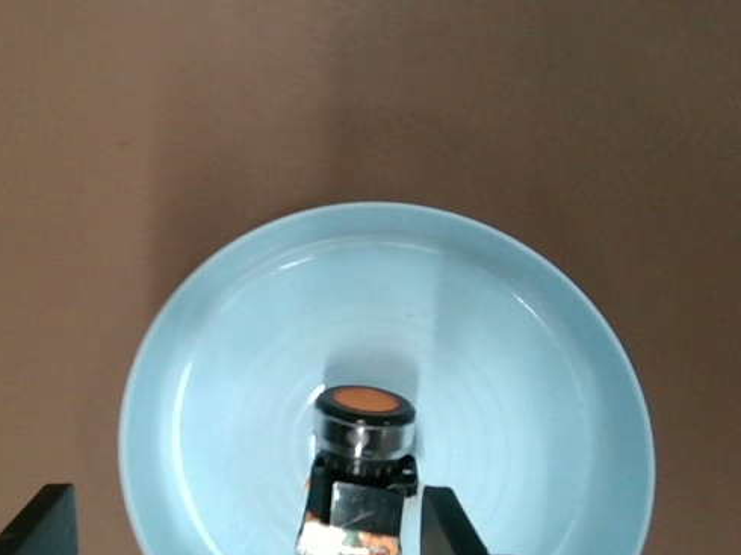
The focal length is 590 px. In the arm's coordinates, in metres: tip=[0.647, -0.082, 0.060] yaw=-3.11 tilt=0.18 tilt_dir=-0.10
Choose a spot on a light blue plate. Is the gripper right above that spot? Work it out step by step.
Light blue plate: pixel (523, 366)
Going straight down, the gripper lands at: (286, 450)
Offset right in the image: about 0.085 m
Offset up in the image: about 0.033 m
Image right, in the arm's axes = (cos(yaw), sin(yaw)) = (cos(-3.11), sin(-3.11)) = (-1.000, -0.032)
Image up, in the arm's axes = (-sin(yaw), cos(yaw)) = (0.032, -1.000)
Move = offset right * image right + offset up * image up = 0.085 * (-1.000, -0.032) + 0.033 * (0.032, -1.000) = (-0.084, -0.036) m
Goal = tip + move = (0.647, -0.082) + (-0.084, -0.036) = (0.563, -0.118) m
Length of the move = sqrt((-0.084)^2 + (-0.036)^2) = 0.091 m
Lined up (within 0.02 m)? 0.091 >= 0.02, so no
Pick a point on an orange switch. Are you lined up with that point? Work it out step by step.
Orange switch: pixel (360, 489)
Going straight down, the gripper lands at: (286, 450)
Offset right in the image: about 0.029 m
Offset up in the image: about -0.003 m
Image right, in the arm's axes = (cos(yaw), sin(yaw)) = (cos(-3.11), sin(-3.11)) = (-1.000, -0.032)
Image up, in the arm's axes = (-sin(yaw), cos(yaw)) = (0.032, -1.000)
Move = offset right * image right + offset up * image up = 0.029 * (-1.000, -0.032) + (-0.003) * (0.032, -1.000) = (-0.029, 0.002) m
Goal = tip + move = (0.647, -0.082) + (-0.029, 0.002) = (0.618, -0.080) m
Length of the move = sqrt((-0.029)^2 + 0.002^2) = 0.029 m
Lined up (within 0.02 m)? 0.029 >= 0.02, so no
